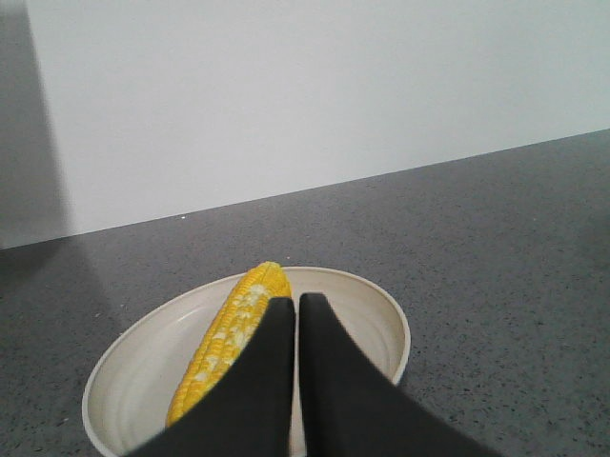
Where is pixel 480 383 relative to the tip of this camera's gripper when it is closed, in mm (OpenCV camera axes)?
(97, 62, 129)

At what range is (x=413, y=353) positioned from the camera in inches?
11.06

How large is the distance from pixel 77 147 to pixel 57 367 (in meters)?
0.380

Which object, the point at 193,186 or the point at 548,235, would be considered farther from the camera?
the point at 193,186

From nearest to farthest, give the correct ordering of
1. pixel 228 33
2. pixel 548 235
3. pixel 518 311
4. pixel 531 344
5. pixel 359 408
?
pixel 359 408 < pixel 531 344 < pixel 518 311 < pixel 548 235 < pixel 228 33

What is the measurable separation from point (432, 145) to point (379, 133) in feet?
0.255

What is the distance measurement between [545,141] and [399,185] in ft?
0.743

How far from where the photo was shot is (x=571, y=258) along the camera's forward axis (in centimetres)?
35.4

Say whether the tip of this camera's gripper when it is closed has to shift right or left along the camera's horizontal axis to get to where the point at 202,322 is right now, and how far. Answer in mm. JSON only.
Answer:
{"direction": "left", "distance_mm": 66}

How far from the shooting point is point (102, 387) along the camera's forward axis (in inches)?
10.43

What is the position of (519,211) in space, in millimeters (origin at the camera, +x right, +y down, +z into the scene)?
(214, 3, 453)

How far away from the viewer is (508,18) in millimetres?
626

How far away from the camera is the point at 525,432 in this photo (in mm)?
215

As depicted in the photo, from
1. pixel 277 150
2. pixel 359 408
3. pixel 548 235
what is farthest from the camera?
pixel 277 150

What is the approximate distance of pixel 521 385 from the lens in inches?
9.57

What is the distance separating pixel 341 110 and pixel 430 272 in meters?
0.335

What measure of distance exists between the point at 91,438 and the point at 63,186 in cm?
49.7

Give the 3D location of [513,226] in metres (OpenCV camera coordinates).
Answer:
(0.195, 0.016, 0.425)

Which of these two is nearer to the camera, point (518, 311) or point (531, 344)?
point (531, 344)

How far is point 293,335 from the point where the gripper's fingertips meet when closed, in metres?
0.025

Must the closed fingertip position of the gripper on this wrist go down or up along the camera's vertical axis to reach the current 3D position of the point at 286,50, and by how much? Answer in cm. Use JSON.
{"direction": "up", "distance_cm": 23.6}

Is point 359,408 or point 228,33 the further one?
point 228,33

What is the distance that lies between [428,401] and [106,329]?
25.1 centimetres

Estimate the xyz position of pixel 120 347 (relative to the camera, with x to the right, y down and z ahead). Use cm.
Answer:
(-11.0, 8.8, 29.9)

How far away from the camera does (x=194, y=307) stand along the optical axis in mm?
351

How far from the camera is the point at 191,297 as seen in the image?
35.4cm

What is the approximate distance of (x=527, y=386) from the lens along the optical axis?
242 mm
